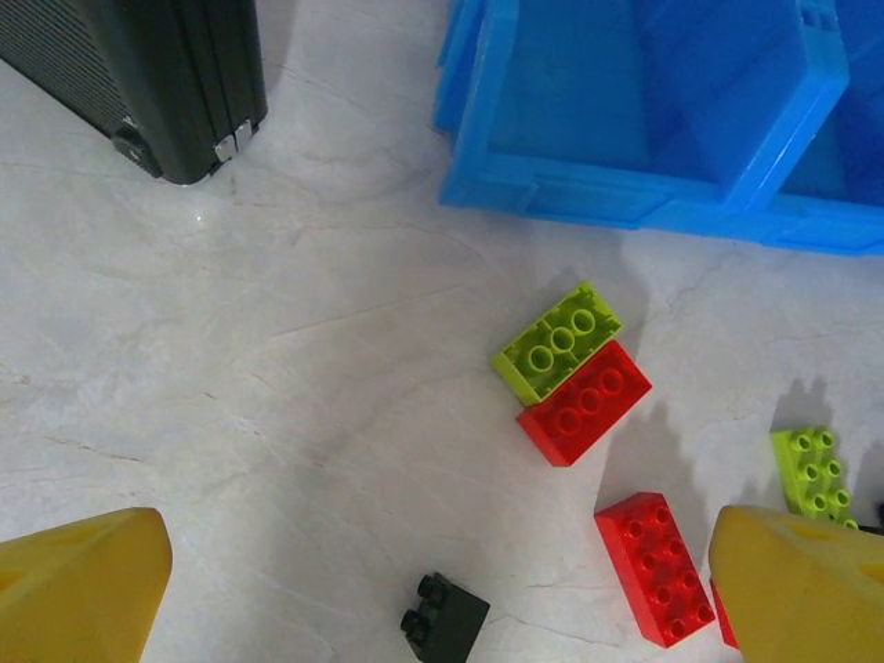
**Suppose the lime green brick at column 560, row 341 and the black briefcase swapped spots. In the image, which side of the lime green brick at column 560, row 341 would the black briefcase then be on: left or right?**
Right

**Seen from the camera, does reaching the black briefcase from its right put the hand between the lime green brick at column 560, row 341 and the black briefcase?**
Yes

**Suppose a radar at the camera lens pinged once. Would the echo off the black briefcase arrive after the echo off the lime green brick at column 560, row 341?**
No

